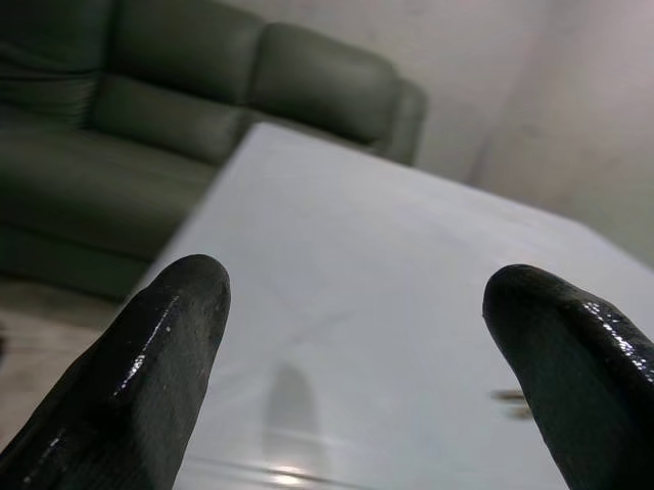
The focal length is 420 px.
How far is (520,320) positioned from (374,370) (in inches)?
6.43

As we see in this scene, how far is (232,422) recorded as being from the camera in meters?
0.176

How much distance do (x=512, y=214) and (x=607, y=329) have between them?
2.540ft

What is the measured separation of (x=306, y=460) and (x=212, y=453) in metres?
0.038

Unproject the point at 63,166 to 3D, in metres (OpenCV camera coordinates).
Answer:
(-0.641, -0.183, 0.980)

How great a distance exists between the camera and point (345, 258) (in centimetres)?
36.9

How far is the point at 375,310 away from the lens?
0.301m

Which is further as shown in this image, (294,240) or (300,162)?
(300,162)

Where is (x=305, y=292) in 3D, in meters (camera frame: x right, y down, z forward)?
(-0.019, 0.035, 0.293)

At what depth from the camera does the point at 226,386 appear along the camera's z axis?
19.3cm

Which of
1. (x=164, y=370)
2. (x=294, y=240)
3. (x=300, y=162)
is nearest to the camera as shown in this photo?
(x=164, y=370)

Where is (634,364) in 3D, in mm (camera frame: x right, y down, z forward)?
(46, 18, 62)

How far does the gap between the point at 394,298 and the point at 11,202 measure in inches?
40.19

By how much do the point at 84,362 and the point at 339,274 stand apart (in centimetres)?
28.0

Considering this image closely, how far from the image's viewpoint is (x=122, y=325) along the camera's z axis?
6.7 cm

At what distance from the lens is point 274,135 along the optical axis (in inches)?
27.50

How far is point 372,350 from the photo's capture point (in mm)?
257

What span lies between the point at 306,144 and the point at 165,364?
2.247 ft

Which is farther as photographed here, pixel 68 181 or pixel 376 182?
pixel 68 181

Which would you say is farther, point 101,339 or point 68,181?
point 68,181

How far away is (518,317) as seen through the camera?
0.292 feet

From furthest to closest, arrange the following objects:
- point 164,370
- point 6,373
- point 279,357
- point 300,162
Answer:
point 6,373 → point 300,162 → point 279,357 → point 164,370

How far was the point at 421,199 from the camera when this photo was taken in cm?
69.8
